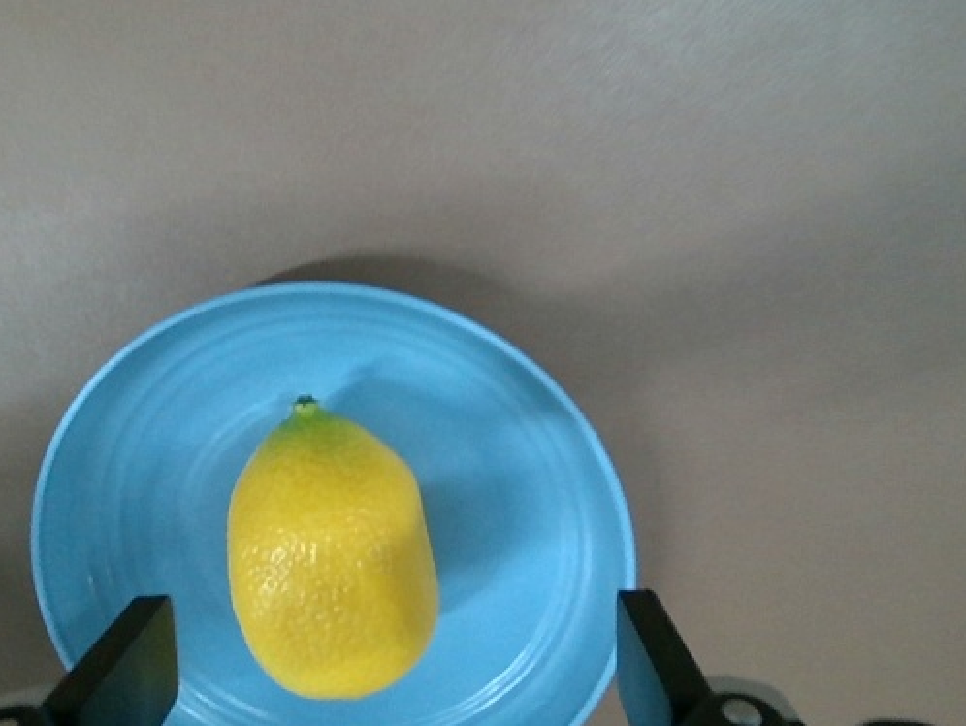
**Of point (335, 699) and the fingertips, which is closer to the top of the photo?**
The fingertips

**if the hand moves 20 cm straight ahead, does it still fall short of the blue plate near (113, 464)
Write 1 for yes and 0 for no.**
0

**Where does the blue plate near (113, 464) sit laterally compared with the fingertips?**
Left by 100 mm

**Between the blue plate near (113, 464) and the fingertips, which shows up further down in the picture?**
The fingertips

